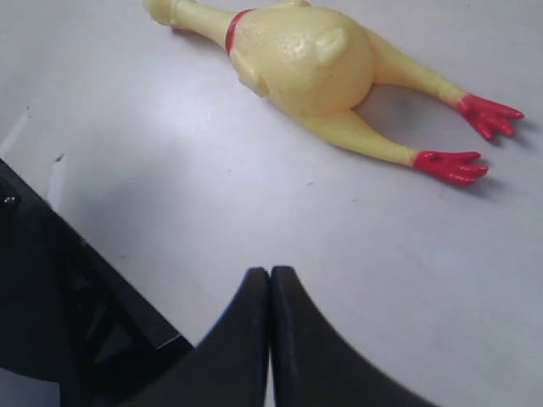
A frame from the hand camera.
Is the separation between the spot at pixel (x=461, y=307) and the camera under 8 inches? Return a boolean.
False

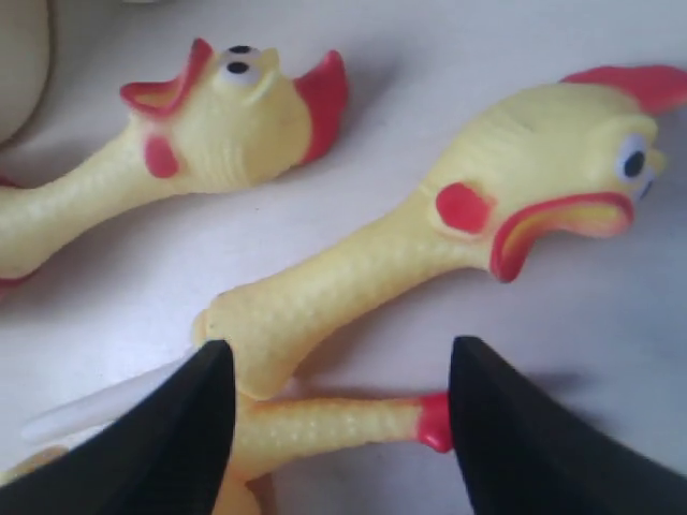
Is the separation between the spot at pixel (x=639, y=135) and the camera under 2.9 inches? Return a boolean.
False

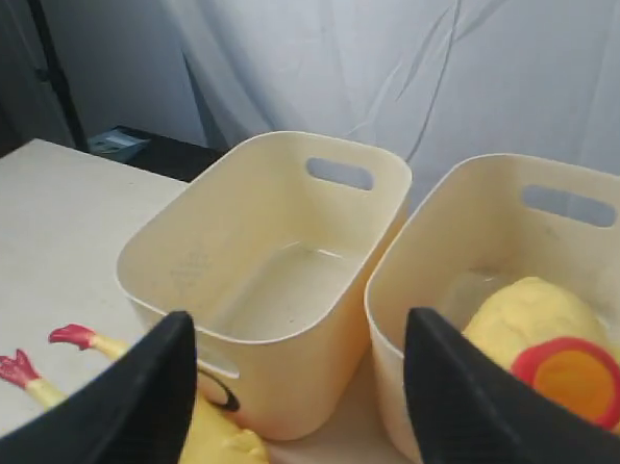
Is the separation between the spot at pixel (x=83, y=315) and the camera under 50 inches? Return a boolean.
True

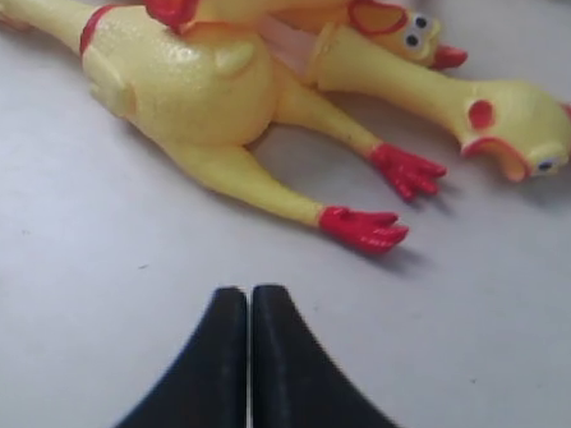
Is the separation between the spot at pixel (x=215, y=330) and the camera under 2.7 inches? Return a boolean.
False

